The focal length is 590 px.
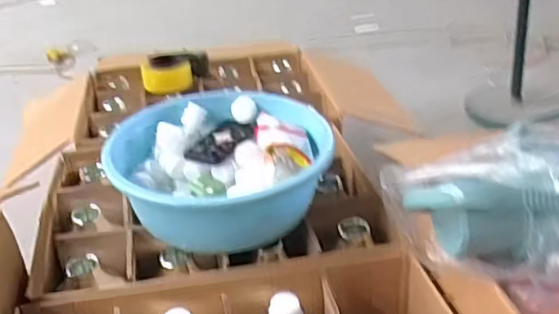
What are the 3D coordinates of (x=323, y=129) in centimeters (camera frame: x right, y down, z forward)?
(7.5, -4.7, 100.5)

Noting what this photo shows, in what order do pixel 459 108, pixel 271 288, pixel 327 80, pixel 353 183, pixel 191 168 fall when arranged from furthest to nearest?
1. pixel 459 108
2. pixel 327 80
3. pixel 353 183
4. pixel 191 168
5. pixel 271 288

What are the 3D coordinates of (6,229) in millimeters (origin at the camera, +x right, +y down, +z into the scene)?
(-422, 111, 905)

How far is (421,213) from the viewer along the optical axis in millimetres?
823

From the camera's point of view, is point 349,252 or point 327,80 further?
point 327,80

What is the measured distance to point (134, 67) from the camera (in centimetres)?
160.3

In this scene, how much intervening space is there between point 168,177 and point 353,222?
0.328 meters

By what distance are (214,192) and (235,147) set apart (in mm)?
101

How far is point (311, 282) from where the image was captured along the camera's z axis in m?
0.898

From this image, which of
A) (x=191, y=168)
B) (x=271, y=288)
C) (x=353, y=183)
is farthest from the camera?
(x=353, y=183)

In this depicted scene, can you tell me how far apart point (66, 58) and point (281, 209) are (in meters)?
2.049

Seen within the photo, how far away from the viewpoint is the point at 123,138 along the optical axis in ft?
3.275

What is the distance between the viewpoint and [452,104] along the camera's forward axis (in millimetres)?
2450

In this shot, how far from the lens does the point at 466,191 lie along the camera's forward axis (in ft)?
2.357

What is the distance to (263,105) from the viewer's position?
109.7cm

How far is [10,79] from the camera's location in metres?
2.540

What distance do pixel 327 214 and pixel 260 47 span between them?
67.8 cm

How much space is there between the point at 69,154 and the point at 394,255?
710 millimetres

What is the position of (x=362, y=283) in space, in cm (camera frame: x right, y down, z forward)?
(13.3, 20.2, 94.5)

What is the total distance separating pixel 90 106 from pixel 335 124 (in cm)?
62.0

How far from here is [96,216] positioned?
41.27 inches

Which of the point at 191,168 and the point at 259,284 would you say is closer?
the point at 259,284

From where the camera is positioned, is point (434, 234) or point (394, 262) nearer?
point (434, 234)
